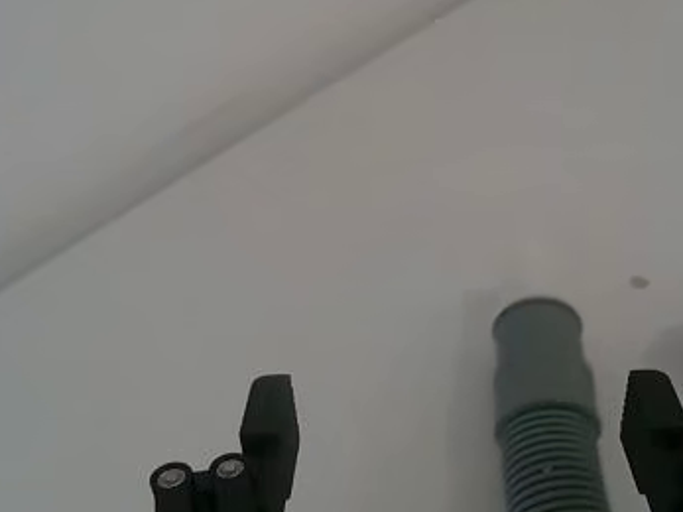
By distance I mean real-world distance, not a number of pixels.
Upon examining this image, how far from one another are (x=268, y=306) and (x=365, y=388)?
0.046 m

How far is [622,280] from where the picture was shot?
0.225 metres

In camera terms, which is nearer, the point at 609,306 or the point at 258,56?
the point at 609,306

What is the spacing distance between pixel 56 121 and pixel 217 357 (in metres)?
0.129

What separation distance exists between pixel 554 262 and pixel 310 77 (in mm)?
182

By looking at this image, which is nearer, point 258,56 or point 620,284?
point 620,284

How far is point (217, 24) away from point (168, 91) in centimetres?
3.5

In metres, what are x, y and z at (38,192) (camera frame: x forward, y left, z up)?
(0.305, 0.112, 0.023)

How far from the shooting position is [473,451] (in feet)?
0.613

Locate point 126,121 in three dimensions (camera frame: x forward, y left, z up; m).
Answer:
(0.321, 0.083, 0.053)

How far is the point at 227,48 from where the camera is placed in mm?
344

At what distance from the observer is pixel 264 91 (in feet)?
1.176

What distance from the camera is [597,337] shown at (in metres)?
0.208

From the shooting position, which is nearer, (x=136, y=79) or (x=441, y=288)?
(x=441, y=288)

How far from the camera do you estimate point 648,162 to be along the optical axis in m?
0.270

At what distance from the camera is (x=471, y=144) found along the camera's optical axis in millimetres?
286

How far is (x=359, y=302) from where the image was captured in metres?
0.228

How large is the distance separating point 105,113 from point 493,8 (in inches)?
7.31

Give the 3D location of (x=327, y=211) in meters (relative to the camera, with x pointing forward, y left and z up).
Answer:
(0.264, 0.004, 0.015)

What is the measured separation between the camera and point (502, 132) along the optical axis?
0.958ft

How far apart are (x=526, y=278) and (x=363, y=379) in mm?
60
